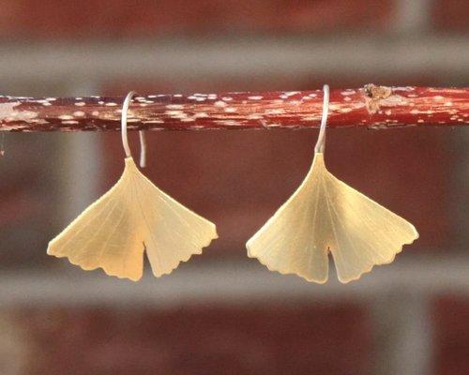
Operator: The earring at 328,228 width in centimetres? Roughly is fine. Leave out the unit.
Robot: 3
